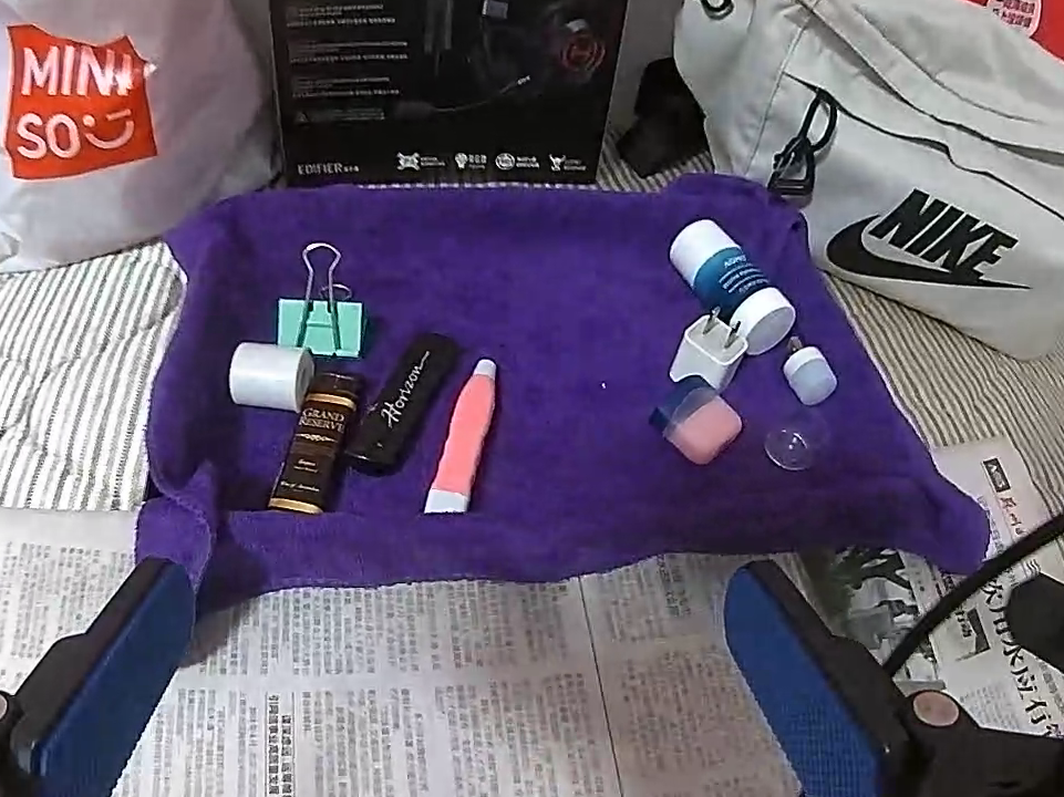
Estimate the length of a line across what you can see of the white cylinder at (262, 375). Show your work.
Real size ≈ 3.6 cm
Edge pixels: (229, 371), (310, 381)
Size in pixels = √((310 - 229)² + (381 - 371)²) = 82 px
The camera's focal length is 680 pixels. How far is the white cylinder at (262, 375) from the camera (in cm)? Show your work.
Distance from the camera = focal length · real size / size in pixels = 680 · 3.6 / 82 = 29.9 cm
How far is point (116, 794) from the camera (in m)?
0.188
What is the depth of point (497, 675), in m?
0.232
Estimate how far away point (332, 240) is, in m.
0.365
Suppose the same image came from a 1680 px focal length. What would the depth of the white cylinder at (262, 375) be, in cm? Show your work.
Distance from the camera = focal length · real size / size in pixels = 1680 · 3.6 / 82 = 73.8 cm
